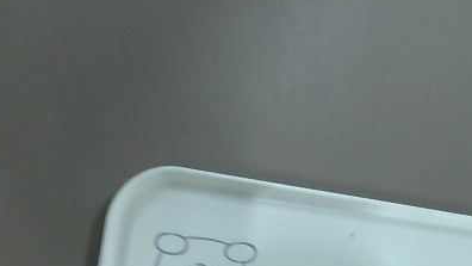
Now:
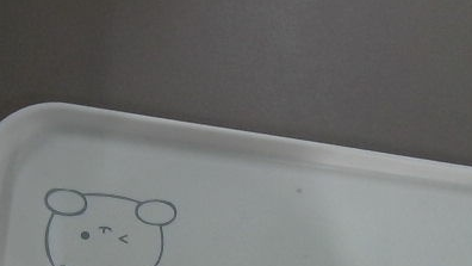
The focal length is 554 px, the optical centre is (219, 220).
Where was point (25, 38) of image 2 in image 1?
[142, 108]
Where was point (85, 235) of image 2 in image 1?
out of view
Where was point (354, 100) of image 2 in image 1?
[397, 161]
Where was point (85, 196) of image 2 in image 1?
[186, 239]
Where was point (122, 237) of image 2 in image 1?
out of view
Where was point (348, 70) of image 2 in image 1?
[394, 136]
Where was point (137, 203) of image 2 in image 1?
[226, 245]
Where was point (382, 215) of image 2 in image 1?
[415, 256]
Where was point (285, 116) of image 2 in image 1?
[342, 174]
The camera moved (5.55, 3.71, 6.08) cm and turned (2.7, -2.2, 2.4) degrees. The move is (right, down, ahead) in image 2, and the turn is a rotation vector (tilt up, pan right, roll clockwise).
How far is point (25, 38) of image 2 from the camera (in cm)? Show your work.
Same point in image 1: (142, 108)
Lens distortion: small
Corrected for the turn = (142, 108) rotated by (-2.7, 2.2, -2.4) degrees = (160, 138)
Shift in x = 160 - 25 = 135 px
Pixels from centre = 160 - 219 = -59 px
Depth = (focal length · move right - pixels from centre · move ahead) / shift = (554 · 5.55 - (-59) · 6.08) / 135 = (3074.7 - (-358.72)) / 135 = 3433.42 / 135 = 25.4 cm
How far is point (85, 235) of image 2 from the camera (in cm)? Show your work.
Same point in image 1: out of view, so can't triangulate
Estimated depth ≈ 25.5 cm
